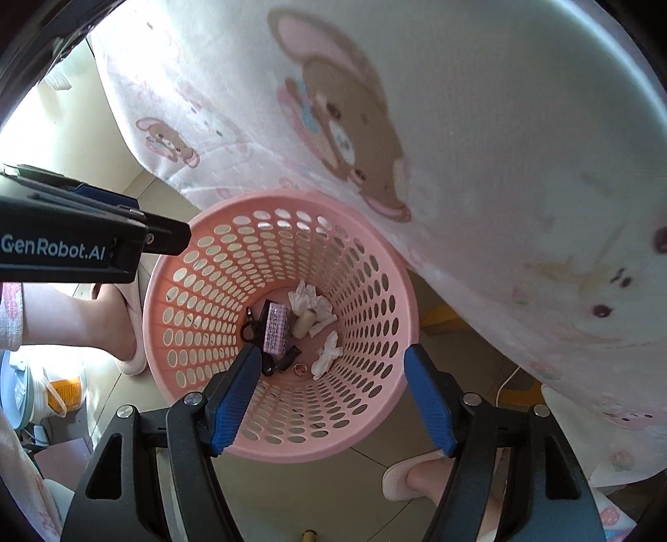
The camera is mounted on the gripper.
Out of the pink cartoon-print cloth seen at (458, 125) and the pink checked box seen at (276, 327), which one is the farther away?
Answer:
the pink checked box
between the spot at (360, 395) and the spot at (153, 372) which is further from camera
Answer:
the spot at (360, 395)
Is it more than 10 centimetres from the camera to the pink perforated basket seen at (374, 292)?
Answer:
yes
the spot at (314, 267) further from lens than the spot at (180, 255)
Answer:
yes
